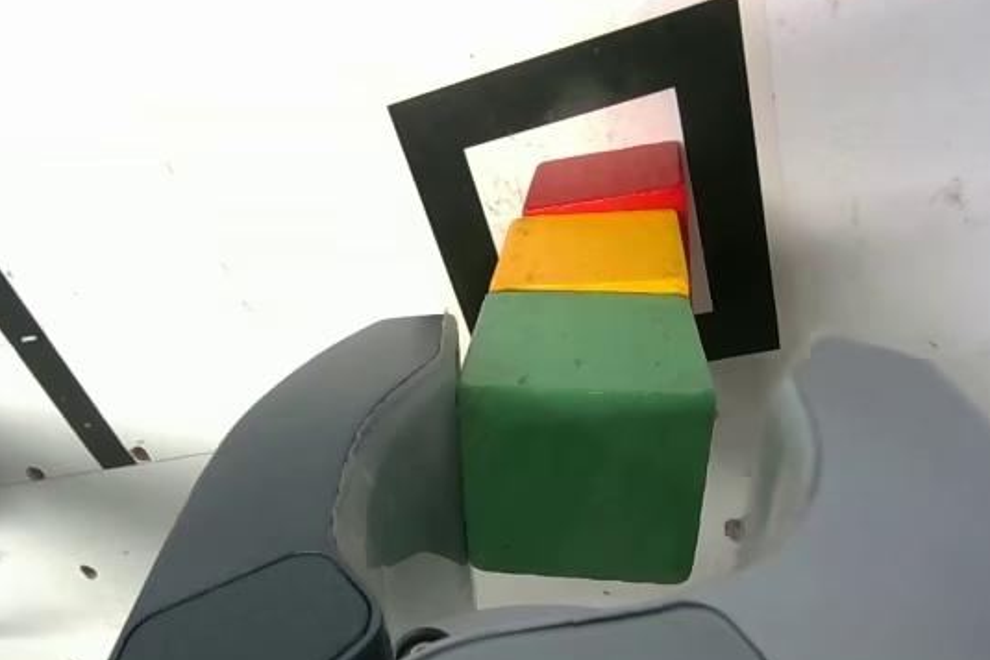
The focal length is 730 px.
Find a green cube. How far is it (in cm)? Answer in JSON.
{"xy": [585, 387], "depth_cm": 11.4}
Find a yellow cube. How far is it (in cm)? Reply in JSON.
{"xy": [596, 250], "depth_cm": 15.7}
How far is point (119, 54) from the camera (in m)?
0.218
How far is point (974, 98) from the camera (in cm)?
18.1
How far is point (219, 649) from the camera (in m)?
0.067
